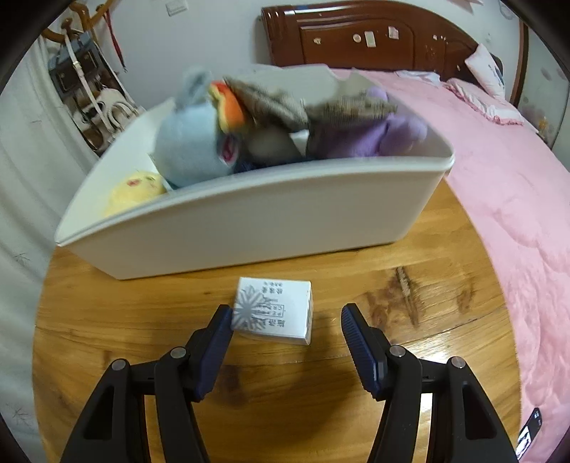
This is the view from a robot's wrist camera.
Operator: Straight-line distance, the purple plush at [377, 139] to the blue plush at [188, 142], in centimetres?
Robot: About 12.1 cm.
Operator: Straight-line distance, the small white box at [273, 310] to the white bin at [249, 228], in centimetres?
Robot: About 4.9 cm.
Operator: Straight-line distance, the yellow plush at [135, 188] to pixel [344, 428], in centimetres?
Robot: About 26.0 cm.
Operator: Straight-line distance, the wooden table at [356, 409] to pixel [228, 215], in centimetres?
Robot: About 14.0 cm.
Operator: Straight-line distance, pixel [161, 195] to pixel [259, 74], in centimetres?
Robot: About 20.1 cm.
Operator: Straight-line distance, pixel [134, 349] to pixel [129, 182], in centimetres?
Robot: About 16.1 cm.
